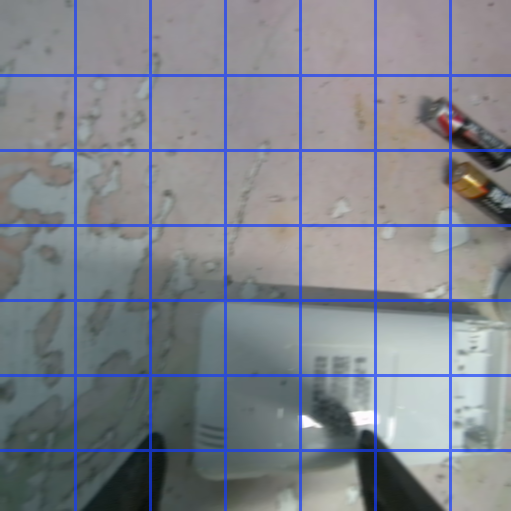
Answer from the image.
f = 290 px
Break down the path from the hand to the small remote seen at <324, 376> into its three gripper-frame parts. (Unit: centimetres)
right by 2.3 centimeters, up by 1.8 centimeters and forward by 1.0 centimeters
